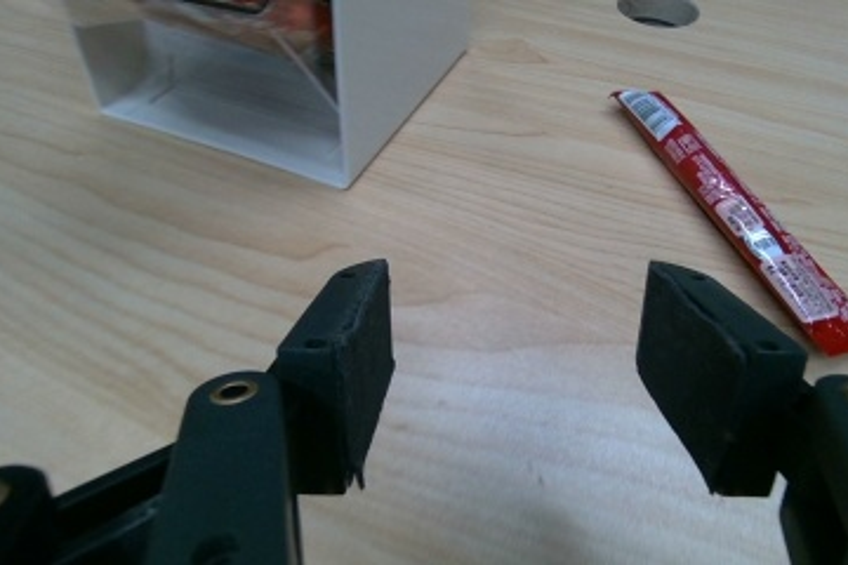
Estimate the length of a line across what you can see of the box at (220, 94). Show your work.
Physical size ≈ 15.5 cm
Edge pixels: (95, 94), (425, 94)
Apparent size = 425 − 95 = 330 px
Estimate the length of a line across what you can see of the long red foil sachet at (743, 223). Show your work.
Physical size ≈ 1.8 cm
Edge pixels: (729, 237), (763, 205)
Apparent size = √((763 − 729)² + (237 − 205)²) = 47 px
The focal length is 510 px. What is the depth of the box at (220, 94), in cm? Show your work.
Depth = focal length × physical size / apparent size = 510 × 15.5 / 330 = 24.0 cm
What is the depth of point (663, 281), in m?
0.094
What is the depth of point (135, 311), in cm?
17.3
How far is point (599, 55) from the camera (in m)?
0.280
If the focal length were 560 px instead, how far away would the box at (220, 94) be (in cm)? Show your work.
Depth = focal length × physical size / apparent size = 560 × 15.5 / 330 = 26.3 cm
